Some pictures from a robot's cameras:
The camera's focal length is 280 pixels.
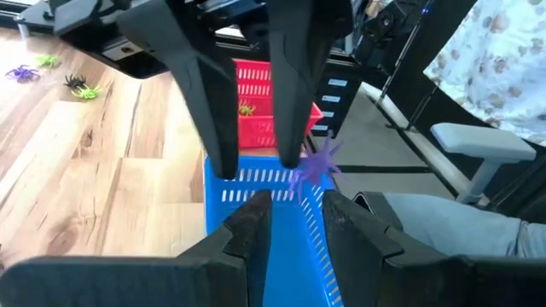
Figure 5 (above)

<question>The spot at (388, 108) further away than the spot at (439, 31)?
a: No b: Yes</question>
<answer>b</answer>
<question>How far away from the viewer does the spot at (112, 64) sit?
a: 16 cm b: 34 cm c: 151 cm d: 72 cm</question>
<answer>a</answer>
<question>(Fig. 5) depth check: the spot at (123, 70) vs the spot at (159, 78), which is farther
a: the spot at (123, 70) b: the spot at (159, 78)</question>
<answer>b</answer>
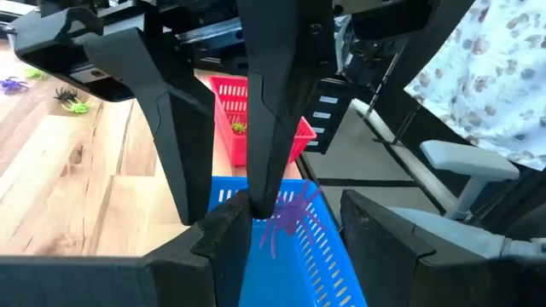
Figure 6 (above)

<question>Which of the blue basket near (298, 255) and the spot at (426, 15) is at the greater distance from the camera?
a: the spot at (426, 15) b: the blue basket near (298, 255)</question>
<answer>b</answer>
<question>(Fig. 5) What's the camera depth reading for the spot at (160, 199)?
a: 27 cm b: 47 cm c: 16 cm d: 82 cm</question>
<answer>a</answer>
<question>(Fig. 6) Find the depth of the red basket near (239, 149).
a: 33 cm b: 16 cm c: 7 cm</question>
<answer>a</answer>
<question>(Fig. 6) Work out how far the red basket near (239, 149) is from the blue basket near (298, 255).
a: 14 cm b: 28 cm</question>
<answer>a</answer>
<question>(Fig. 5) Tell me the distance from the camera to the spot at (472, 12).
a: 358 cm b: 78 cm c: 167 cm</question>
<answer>c</answer>
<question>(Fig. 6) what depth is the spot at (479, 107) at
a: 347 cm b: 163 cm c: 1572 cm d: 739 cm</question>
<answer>b</answer>
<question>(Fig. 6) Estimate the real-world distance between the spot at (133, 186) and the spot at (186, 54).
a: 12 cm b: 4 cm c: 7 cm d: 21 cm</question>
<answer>d</answer>
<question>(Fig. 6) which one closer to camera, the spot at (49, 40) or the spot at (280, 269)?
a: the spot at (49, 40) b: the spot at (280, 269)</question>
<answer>a</answer>
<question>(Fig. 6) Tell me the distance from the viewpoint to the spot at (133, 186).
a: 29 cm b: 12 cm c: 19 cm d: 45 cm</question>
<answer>a</answer>
